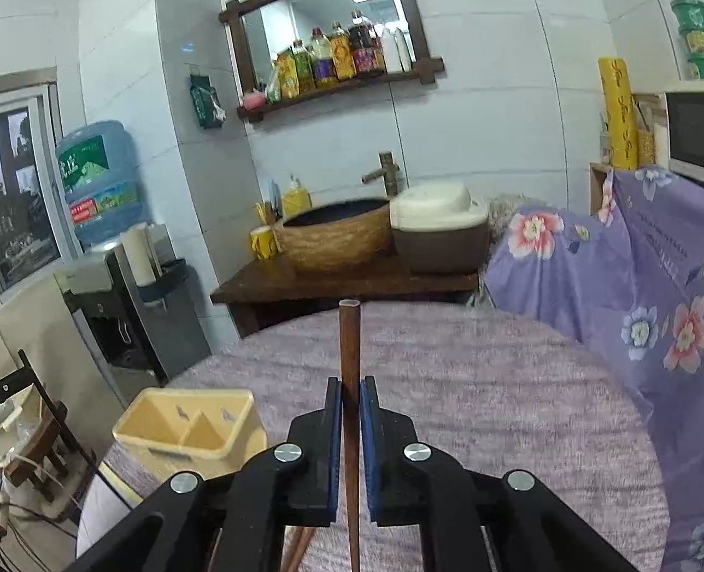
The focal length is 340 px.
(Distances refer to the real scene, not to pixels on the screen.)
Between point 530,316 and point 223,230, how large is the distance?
96.8cm

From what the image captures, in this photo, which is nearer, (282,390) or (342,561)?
(342,561)

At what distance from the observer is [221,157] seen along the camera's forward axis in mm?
1071

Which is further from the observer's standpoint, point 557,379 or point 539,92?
point 539,92

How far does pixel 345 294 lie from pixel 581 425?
64.1 cm

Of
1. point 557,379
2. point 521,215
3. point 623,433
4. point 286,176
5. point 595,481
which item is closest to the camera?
point 595,481

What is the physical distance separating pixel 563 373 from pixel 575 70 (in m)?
1.08

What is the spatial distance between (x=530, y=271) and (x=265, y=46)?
4.008 feet

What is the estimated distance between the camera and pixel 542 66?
2.713 ft

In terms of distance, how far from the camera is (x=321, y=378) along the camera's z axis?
0.51m

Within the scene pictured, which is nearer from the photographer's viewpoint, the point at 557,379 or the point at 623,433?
the point at 623,433

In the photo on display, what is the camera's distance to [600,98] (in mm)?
801

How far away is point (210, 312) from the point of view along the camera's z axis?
3.666 feet

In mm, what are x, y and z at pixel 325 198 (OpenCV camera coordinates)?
(-100, -334, 1254)

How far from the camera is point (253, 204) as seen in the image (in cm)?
125.6

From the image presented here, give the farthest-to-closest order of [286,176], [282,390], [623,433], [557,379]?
1. [286,176]
2. [282,390]
3. [557,379]
4. [623,433]

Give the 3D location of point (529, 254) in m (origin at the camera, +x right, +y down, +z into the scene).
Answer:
(0.397, -0.073, 0.678)

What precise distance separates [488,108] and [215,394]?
113.9 cm

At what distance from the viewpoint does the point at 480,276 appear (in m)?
0.75

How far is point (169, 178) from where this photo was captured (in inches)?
36.42

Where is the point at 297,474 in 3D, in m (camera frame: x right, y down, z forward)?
(-0.013, 0.044, 0.070)

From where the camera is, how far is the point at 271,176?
126.5cm

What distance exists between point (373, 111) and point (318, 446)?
3.900 feet
